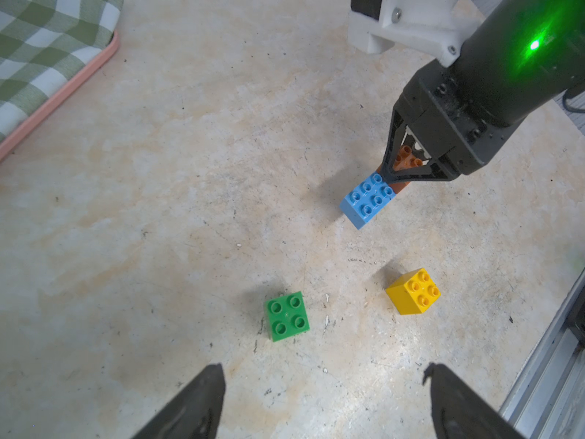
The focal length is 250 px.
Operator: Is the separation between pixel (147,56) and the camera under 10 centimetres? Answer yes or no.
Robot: no
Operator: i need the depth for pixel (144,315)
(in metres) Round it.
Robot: 0.22
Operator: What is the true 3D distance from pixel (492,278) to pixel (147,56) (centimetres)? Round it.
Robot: 49
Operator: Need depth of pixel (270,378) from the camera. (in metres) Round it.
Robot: 0.22
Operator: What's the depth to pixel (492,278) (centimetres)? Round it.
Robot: 29
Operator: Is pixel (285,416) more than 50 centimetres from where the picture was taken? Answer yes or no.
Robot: no
